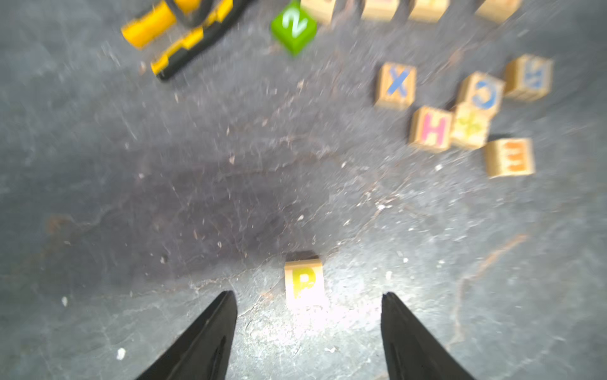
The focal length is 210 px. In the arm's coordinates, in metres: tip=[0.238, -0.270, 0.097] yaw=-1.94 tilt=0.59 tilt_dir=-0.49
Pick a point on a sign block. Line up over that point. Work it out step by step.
Sign block: at (528, 74)
Going straight down, the gripper lands at: (299, 265)
Error right in the image ≈ 0.210 m
Error up in the image ≈ 0.154 m
Image right, in the arm's axes = (cos(yaw), sin(yaw)) = (cos(-1.94), sin(-1.94)) = (-0.361, -0.933)
Image up, in the arm's axes = (-sin(yaw), cos(yaw)) = (0.933, -0.361)
Move = error right × image right + error up × image up = 0.210 × (-0.361, -0.933) + 0.154 × (0.933, -0.361) = (0.068, -0.252) m
Goal = tip + move = (0.238, -0.270) + (0.068, -0.252) = (0.306, -0.522) m
Length of the move = √(0.068² + (-0.252)²) = 0.261 m
Lined up before moving (within 0.02 m)? 0.261 ≥ 0.02, so no
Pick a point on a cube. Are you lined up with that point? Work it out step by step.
Cube: at (395, 94)
Going straight down, the gripper lands at: (299, 265)
Error right in the image ≈ 0.083 m
Error up in the image ≈ 0.133 m
Image right, in the arm's axes = (cos(yaw), sin(yaw)) = (cos(-1.94), sin(-1.94)) = (-0.361, -0.933)
Image up, in the arm's axes = (-sin(yaw), cos(yaw)) = (0.933, -0.361)
Move = error right × image right + error up × image up = 0.083 × (-0.361, -0.933) + 0.133 × (0.933, -0.361) = (0.094, -0.125) m
Goal = tip + move = (0.238, -0.270) + (0.094, -0.125) = (0.332, -0.395) m
Length of the move = √(0.094² + (-0.125)²) = 0.156 m
Lined up (within 0.02 m)? 0.156 ≥ 0.02, so no
